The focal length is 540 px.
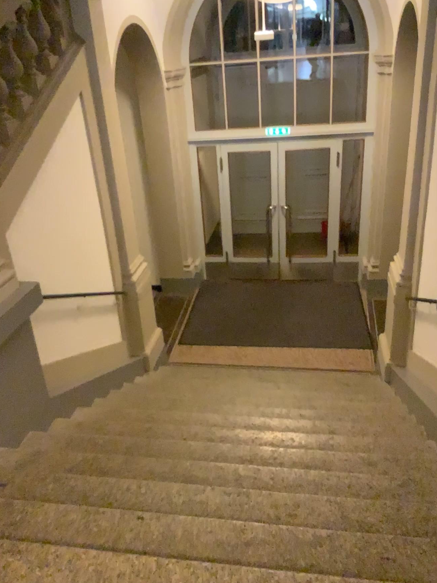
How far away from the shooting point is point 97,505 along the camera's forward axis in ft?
8.11

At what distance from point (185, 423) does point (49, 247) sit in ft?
5.60

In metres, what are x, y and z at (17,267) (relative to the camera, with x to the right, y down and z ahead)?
(-1.38, -0.16, 3.67)

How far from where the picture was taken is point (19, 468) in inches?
116

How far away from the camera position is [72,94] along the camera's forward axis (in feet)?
14.8

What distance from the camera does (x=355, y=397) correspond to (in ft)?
15.6

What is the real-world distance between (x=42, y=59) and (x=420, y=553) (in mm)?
4160

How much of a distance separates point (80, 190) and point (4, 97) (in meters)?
1.07

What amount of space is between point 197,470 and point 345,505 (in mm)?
847

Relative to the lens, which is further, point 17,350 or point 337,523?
point 17,350

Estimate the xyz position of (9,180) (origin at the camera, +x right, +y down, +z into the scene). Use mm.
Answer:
(-1414, -756, 3606)

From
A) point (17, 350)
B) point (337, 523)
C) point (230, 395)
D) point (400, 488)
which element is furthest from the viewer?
point (230, 395)

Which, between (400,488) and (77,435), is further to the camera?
(77,435)

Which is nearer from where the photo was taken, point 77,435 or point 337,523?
point 337,523

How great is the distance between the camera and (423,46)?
437 cm

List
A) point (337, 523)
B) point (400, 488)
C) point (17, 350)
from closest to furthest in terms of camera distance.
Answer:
point (337, 523)
point (400, 488)
point (17, 350)

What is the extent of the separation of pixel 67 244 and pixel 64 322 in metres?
0.64

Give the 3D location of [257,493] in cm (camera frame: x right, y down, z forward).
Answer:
(19, 100, 266)

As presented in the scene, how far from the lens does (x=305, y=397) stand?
15.5ft

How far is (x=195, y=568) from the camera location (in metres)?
1.92

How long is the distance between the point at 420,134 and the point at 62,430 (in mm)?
3748

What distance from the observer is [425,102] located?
14.7ft

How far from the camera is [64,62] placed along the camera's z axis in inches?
177
